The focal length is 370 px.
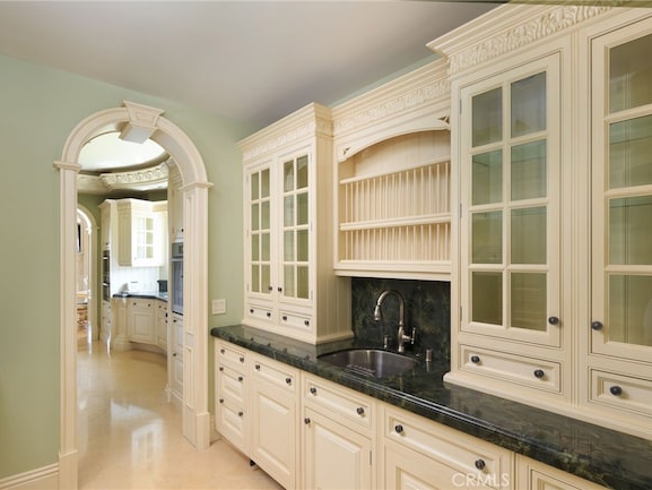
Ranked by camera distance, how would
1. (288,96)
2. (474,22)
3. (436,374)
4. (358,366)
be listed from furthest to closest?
(288,96) → (358,366) → (436,374) → (474,22)

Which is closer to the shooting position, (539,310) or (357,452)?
(539,310)

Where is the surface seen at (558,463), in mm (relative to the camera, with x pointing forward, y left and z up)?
(1098, -685, -642)

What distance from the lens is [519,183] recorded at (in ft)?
4.83

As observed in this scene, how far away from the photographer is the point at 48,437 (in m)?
2.37

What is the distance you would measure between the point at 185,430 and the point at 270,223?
1875 millimetres

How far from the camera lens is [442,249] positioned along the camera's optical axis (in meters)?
2.13

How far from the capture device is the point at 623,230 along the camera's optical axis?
48.8 inches

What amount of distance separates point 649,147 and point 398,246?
133 centimetres

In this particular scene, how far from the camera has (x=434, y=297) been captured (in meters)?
2.22

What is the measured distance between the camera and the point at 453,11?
6.16 feet

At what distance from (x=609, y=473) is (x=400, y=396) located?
2.30 ft

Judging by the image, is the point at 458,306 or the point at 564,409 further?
the point at 458,306

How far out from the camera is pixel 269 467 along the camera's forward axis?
2.35 metres

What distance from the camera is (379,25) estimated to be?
1973 mm

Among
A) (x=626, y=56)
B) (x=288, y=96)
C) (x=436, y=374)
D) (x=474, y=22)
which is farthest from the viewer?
(x=288, y=96)

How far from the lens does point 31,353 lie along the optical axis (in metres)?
2.32

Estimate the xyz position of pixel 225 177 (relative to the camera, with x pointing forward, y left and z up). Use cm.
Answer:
(315, 86, 58)

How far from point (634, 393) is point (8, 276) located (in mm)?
3124

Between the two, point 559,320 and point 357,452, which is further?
point 357,452

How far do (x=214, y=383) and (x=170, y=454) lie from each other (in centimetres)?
58

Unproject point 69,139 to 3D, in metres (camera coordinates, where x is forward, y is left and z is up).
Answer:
(2.44, 1.70, 0.70)

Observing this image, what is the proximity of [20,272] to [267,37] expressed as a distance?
206cm
